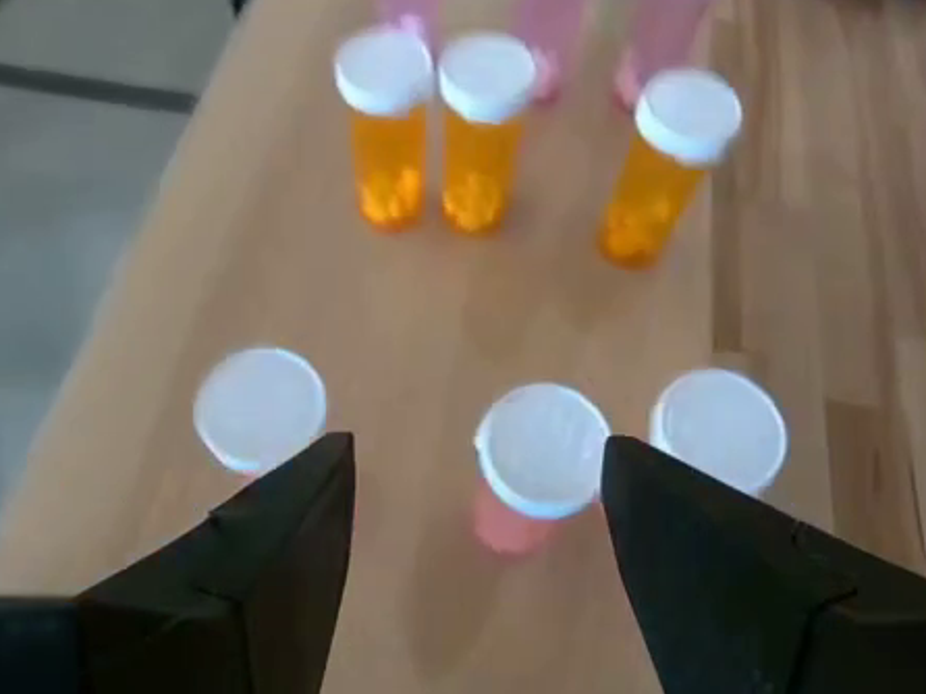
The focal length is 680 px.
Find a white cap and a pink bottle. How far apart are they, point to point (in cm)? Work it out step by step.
White cap: pixel (262, 393), depth ~ 13.6 cm
Pink bottle: pixel (663, 23), depth ~ 22.4 cm
Difference across the image ~ 16.3 cm
Depth difference = 22.4 - 13.6 = 8.8 cm
Distance = sqrt(difference across the image**2 + depth difference**2) = sqrt(16.3**2 + 8.8**2) = 18.5 cm
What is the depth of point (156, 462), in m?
0.190
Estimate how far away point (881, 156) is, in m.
0.444
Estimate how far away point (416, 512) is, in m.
0.186
